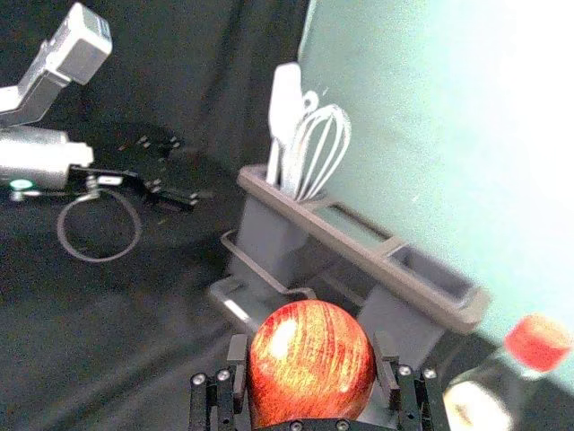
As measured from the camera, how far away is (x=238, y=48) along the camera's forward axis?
84.7 centimetres

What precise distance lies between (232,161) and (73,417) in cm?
82.8

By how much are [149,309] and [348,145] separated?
673 mm

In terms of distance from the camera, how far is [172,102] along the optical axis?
83.7 cm

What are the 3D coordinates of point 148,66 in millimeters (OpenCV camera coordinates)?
(-301, -326, 765)

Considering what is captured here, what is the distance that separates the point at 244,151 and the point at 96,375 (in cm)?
80.1

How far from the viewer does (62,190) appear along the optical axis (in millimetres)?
354

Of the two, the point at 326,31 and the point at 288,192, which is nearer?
the point at 288,192

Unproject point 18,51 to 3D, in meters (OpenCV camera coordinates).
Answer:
(-0.475, -0.292, 0.621)

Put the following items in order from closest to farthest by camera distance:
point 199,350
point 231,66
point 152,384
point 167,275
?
point 152,384 < point 199,350 < point 167,275 < point 231,66

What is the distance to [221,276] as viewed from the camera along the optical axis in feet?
1.46

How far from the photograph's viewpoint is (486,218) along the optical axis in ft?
2.41

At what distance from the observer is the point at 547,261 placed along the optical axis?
26.95 inches

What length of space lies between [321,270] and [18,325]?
32.9cm

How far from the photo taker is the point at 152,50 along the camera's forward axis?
75.0 centimetres

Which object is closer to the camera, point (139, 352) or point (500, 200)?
point (139, 352)

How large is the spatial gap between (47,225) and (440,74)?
75.2cm

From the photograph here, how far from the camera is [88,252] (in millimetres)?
408

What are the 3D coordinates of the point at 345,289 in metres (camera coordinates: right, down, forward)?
(0.079, 0.098, 0.470)

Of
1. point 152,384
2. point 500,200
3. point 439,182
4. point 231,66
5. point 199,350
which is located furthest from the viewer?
point 231,66

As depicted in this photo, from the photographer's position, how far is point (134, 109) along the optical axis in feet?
2.62

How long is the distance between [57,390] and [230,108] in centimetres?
76.6

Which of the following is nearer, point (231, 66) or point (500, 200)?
point (500, 200)
